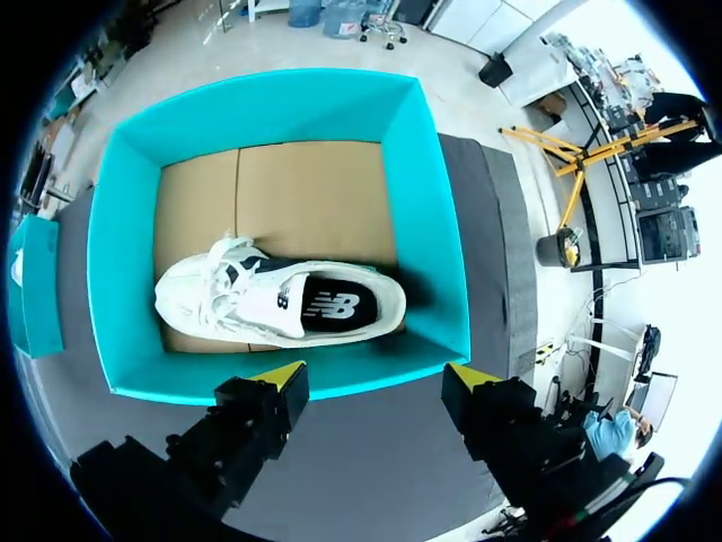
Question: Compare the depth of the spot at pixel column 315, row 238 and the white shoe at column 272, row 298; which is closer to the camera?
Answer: the white shoe at column 272, row 298

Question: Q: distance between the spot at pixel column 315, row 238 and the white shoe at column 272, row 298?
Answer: approx. 132 millimetres

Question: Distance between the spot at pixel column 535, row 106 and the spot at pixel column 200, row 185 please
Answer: approx. 2929 millimetres

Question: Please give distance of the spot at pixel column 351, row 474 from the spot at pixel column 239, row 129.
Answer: approx. 536 millimetres

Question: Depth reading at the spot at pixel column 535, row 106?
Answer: approx. 1606 millimetres

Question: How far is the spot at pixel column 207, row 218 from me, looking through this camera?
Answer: approx. 249 millimetres

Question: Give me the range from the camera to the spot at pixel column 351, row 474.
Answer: approx. 294 millimetres

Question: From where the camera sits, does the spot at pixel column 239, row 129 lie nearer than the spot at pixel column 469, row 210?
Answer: yep

